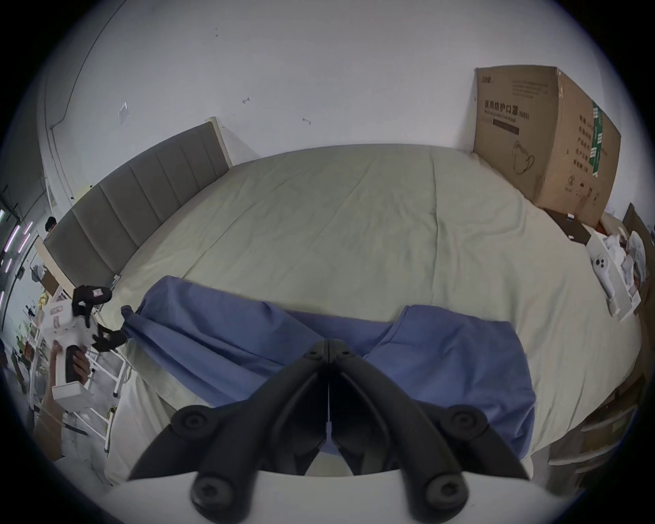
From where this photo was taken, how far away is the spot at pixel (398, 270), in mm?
288 millimeters
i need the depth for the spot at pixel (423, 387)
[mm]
150 millimeters
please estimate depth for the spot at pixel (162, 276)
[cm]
38.2 centimeters
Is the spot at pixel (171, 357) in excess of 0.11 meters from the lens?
yes
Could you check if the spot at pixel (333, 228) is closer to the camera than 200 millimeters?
no
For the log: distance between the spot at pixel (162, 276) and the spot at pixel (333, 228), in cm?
45.0 centimeters
